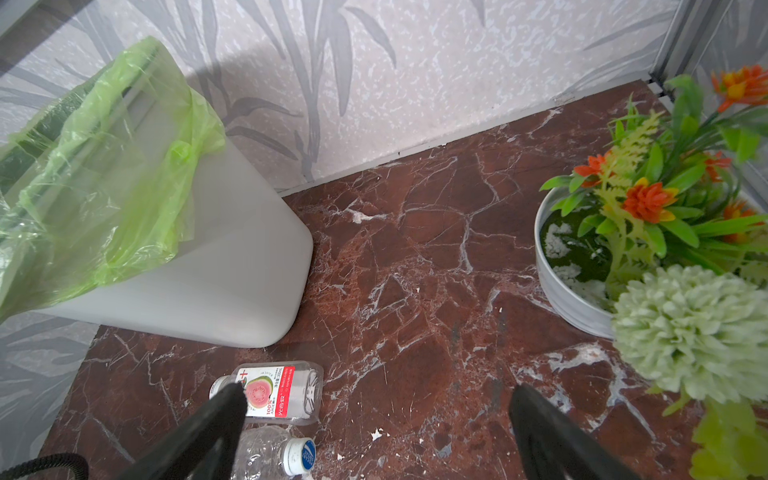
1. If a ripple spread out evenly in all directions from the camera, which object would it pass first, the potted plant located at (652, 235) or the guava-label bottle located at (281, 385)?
The potted plant
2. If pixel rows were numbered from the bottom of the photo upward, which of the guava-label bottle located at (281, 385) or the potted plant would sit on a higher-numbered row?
The potted plant
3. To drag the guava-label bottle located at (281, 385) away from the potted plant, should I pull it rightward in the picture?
No
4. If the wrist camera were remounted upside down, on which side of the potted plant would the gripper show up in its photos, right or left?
Right
